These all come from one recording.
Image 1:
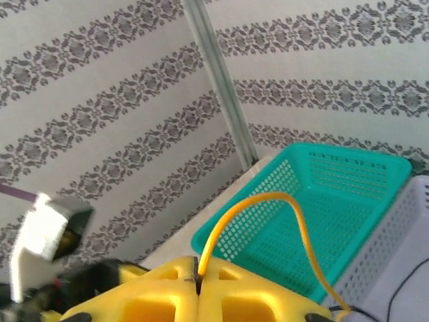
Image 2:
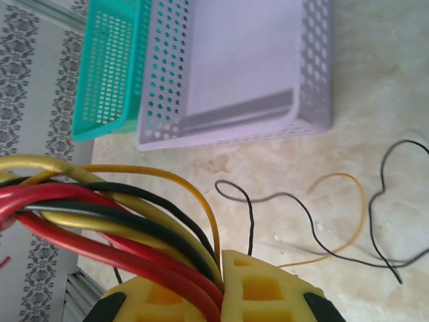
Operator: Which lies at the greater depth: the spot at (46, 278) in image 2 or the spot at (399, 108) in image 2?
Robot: The spot at (46, 278) in image 2.
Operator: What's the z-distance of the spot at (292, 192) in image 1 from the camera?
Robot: 0.778 m.
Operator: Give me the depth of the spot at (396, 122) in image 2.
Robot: 0.220 m.
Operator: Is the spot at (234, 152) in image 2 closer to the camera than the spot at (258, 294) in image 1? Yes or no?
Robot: No.
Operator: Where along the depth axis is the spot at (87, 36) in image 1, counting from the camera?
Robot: 0.671 m.
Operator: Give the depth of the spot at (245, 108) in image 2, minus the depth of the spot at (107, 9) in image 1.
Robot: -0.340 m.
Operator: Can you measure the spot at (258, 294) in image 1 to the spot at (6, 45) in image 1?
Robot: 0.685 m.
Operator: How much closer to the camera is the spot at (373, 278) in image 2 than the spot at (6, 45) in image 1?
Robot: 0.369 m.
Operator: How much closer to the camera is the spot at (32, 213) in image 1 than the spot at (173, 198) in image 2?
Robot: 0.199 m.
